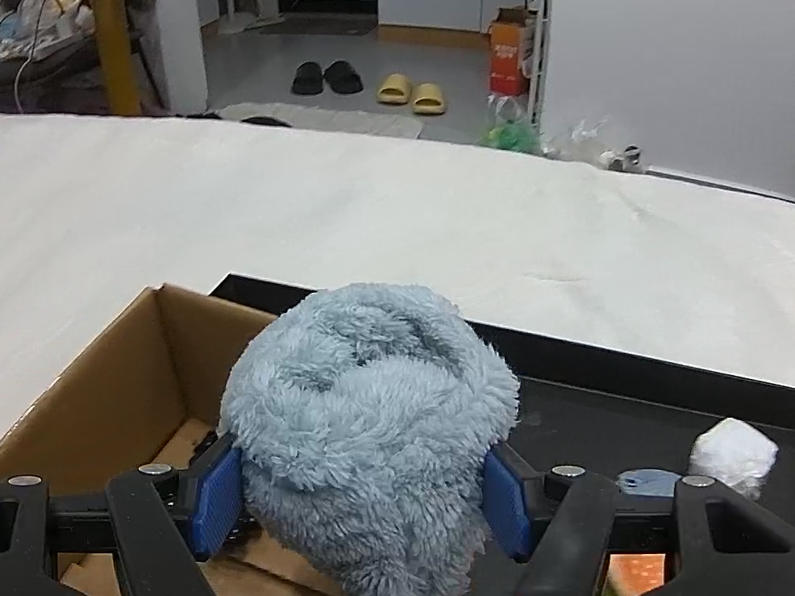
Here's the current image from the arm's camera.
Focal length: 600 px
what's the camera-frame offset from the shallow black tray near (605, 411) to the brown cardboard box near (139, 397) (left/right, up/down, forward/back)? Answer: 23.4 cm to the left, then 1.7 cm up, then 4.3 cm back
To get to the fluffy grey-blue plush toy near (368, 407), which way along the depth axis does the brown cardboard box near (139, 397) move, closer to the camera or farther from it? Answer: closer
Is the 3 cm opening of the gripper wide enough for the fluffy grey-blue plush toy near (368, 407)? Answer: no
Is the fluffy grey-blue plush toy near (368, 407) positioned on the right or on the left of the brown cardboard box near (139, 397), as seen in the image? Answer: right
